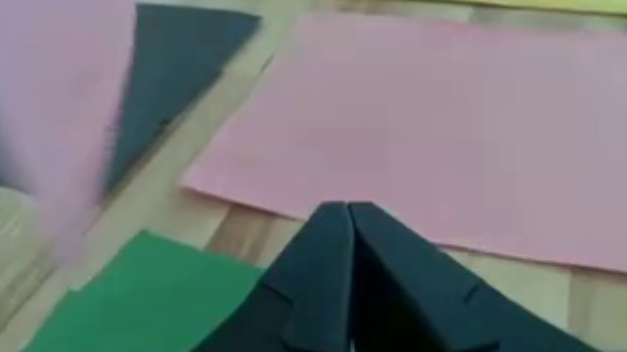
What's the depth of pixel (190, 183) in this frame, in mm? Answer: 385 millimetres
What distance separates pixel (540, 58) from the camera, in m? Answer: 0.465 metres
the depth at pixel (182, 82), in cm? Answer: 47.3 centimetres
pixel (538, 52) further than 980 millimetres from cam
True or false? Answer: False
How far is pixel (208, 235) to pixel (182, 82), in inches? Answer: 6.4 inches
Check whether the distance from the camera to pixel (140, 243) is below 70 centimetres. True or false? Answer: True
